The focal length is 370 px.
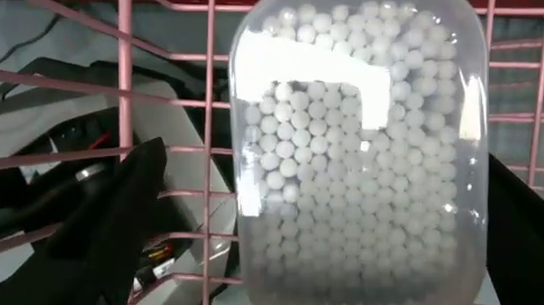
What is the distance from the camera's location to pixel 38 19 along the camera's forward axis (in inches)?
36.23

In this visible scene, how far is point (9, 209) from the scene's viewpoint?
726 mm

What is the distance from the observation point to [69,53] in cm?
91.4

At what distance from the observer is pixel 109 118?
0.711m

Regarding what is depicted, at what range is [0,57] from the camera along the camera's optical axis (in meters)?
0.952

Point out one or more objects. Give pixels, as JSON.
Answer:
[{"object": "cotton swab box", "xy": [360, 154]}]

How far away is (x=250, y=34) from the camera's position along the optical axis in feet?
0.330

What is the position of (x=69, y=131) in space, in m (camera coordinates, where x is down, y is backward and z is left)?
(-0.041, -0.724, 0.398)

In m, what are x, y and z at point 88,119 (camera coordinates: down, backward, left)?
(-0.064, -0.717, 0.356)

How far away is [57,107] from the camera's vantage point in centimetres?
68.7

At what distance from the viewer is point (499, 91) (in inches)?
28.05
